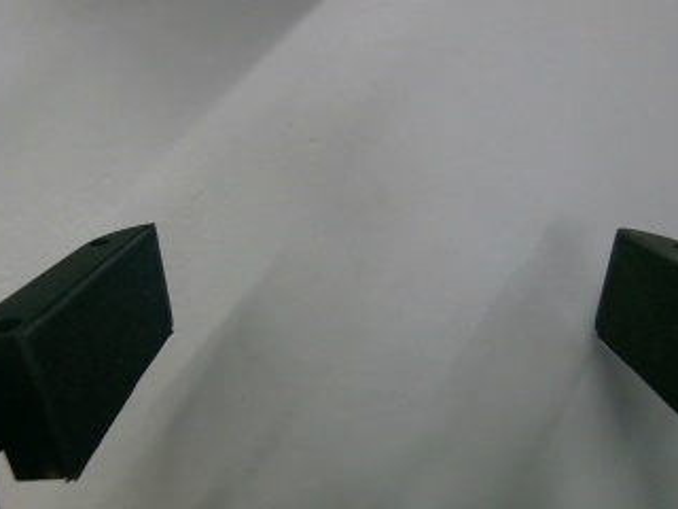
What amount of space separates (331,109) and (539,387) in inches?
3.59

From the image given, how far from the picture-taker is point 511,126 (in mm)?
123

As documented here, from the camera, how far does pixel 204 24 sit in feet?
0.50

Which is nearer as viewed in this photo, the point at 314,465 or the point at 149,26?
the point at 314,465

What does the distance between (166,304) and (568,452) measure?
0.09 meters

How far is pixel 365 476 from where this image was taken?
10.0 cm

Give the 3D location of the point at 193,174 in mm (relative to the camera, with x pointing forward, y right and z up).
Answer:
(132, -41, 23)

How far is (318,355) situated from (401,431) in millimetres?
26

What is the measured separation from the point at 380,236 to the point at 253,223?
3.4 cm

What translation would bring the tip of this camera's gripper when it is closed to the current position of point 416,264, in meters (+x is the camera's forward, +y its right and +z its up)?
(0.003, 0.006, 0.000)

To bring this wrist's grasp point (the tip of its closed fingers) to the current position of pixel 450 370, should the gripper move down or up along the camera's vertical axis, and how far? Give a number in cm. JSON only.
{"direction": "down", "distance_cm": 2.4}

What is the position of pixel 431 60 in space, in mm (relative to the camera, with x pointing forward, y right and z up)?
(134, 27, 57)

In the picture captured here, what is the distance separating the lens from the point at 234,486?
0.10 meters

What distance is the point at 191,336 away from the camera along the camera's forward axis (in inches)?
4.57

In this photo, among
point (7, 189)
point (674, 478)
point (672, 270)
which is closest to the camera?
point (672, 270)

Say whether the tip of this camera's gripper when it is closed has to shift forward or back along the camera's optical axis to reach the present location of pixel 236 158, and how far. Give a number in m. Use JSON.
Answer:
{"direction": "forward", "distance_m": 0.021}

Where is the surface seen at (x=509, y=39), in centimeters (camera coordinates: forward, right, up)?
(13.2, 5.0, 6.3)

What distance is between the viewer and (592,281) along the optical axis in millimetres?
106

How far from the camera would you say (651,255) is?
0.244 feet

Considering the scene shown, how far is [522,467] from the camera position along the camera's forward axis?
9.6 cm

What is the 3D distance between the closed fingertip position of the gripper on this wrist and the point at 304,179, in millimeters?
35

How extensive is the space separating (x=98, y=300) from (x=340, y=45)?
107 millimetres

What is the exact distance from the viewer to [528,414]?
99 millimetres

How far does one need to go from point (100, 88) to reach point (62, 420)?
122 mm

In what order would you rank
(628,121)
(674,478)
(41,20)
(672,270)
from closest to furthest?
(672,270) → (674,478) → (628,121) → (41,20)

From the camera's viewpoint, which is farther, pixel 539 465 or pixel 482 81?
pixel 482 81
